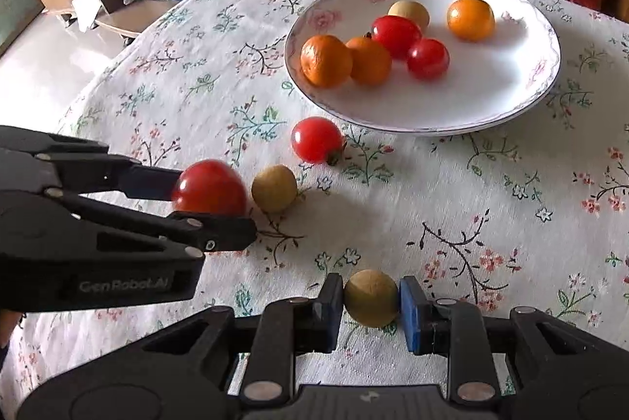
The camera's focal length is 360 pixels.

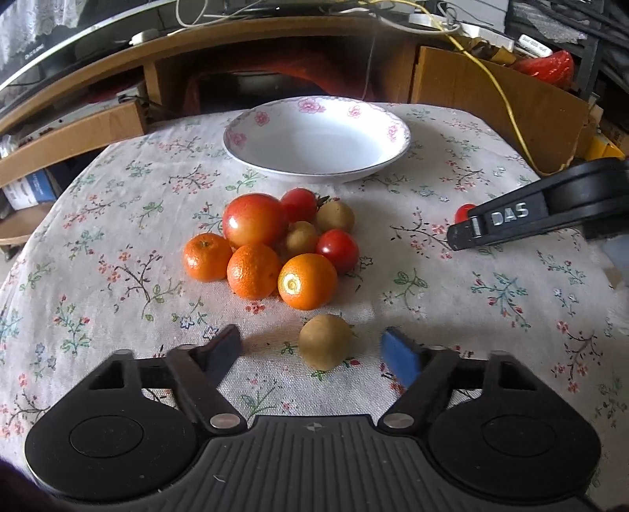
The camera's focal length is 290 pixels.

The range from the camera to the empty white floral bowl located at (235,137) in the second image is 27 cm.
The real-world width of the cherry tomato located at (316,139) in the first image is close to 3 cm.
